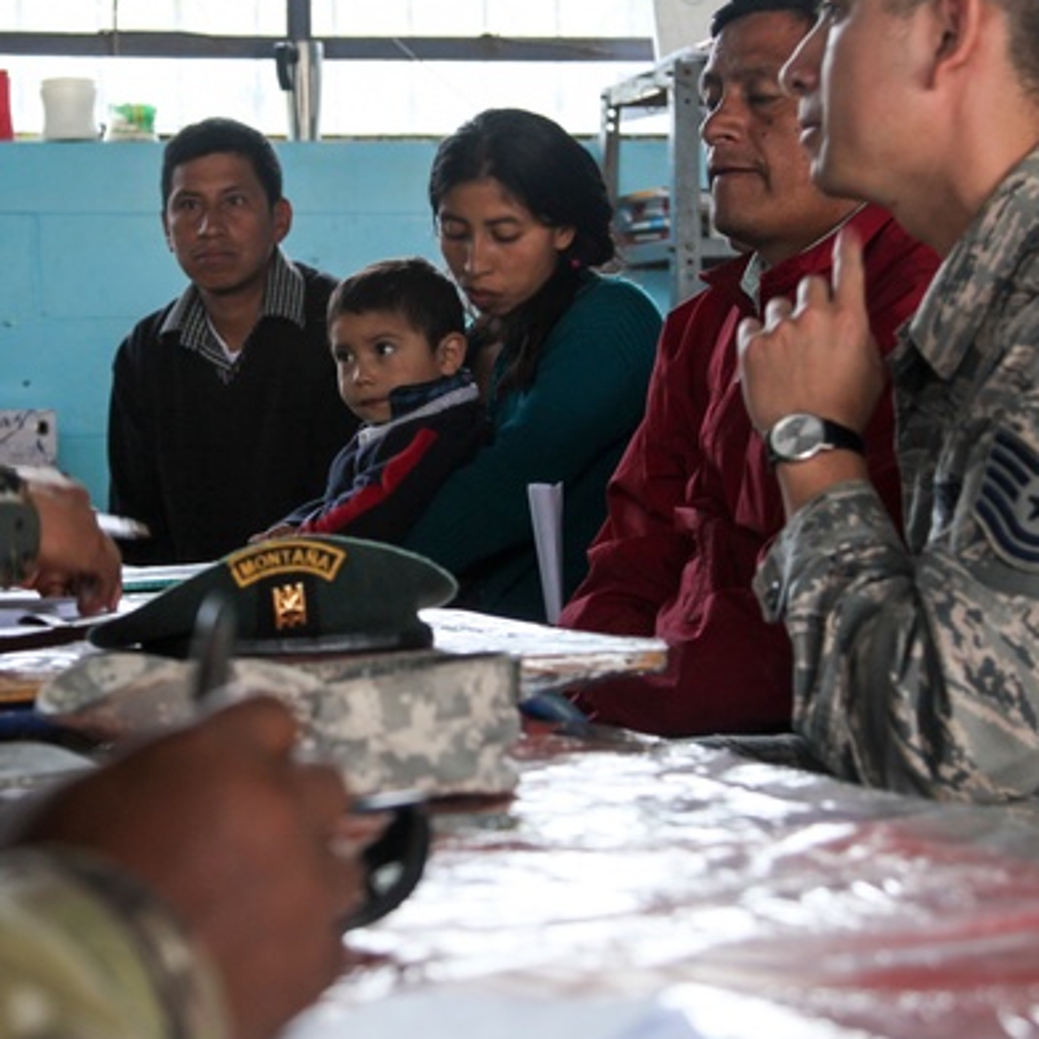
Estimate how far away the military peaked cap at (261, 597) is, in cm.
150.9
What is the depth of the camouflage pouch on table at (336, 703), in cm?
113.2
